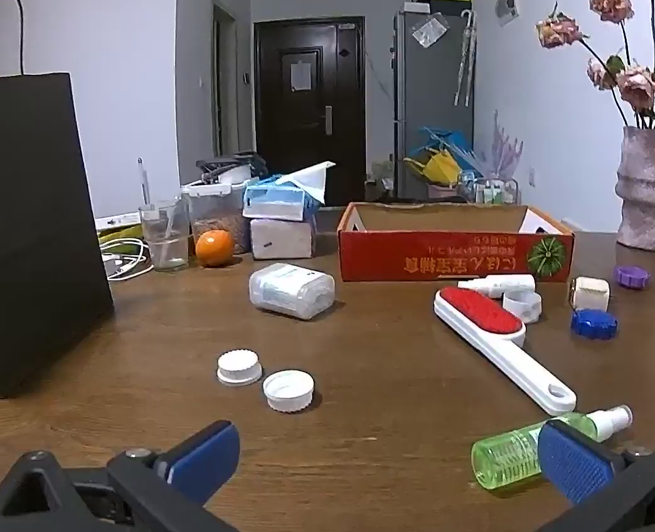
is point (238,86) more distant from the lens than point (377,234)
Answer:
Yes
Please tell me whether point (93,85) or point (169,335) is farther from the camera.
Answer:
point (93,85)
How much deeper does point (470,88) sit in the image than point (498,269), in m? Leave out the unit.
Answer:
2.470
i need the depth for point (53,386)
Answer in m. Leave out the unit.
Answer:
0.402
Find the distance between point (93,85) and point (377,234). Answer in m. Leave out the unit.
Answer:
2.918
